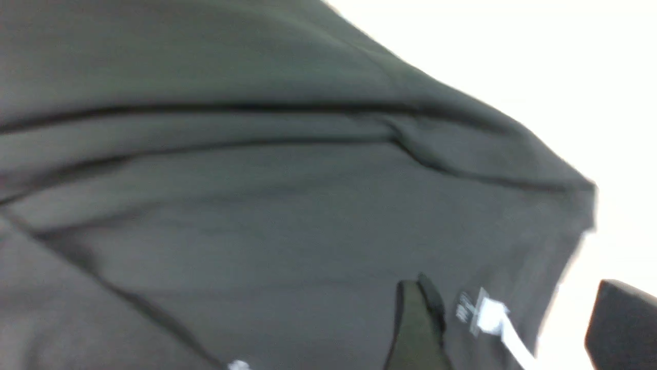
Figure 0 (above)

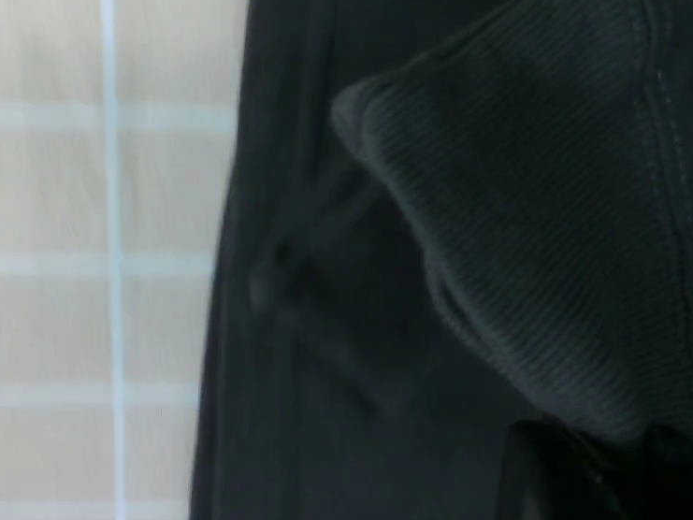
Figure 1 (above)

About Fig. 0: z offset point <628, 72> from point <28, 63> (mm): 47
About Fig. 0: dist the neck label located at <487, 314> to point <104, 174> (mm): 262
